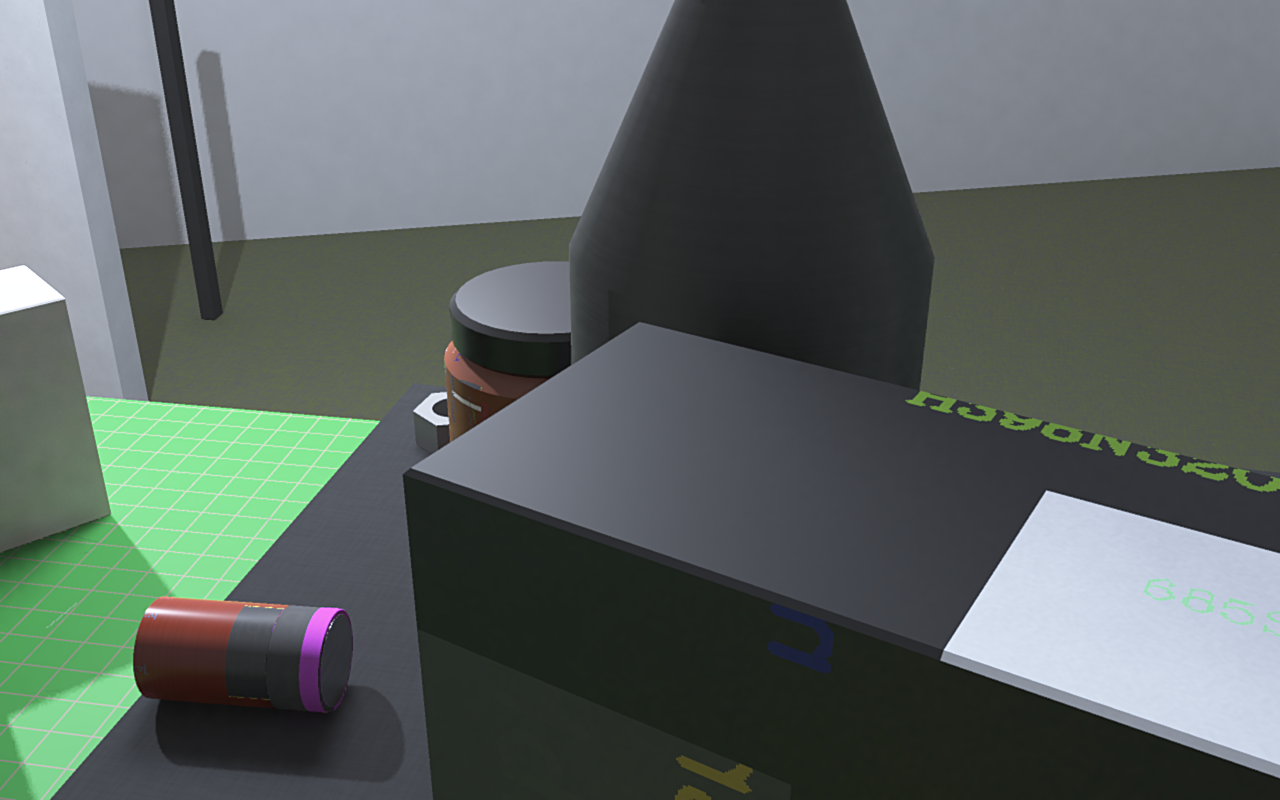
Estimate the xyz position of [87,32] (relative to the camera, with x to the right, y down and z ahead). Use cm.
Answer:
(-140.3, -93.3, 322.3)

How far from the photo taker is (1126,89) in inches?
155.85

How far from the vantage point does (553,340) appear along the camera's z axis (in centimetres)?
37.8

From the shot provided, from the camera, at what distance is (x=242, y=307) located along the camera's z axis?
3.105 meters

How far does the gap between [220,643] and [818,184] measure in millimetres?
261

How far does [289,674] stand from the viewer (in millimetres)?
396

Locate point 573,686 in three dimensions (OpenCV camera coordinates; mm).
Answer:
(-9, 37, 163)

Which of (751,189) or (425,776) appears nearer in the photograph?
(751,189)

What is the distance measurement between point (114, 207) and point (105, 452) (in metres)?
3.139

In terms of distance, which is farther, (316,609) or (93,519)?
(93,519)

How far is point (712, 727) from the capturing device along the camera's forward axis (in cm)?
15.3

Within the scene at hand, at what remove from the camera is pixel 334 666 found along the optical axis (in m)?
0.409

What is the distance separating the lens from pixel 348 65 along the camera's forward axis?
11.161 ft

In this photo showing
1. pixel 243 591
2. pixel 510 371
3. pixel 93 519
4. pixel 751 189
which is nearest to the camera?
pixel 751 189

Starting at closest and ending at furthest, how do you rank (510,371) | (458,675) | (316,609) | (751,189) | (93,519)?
(458,675) → (751,189) → (510,371) → (316,609) → (93,519)

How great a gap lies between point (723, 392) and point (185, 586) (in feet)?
1.155

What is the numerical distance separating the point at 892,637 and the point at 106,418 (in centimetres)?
54.2

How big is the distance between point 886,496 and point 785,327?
7.9 cm

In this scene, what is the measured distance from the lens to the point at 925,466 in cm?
16.6

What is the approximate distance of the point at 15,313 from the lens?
1.537ft

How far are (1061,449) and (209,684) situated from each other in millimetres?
311

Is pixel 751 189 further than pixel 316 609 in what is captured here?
No

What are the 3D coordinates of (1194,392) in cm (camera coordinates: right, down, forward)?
(117.9, -1.6, 269.9)
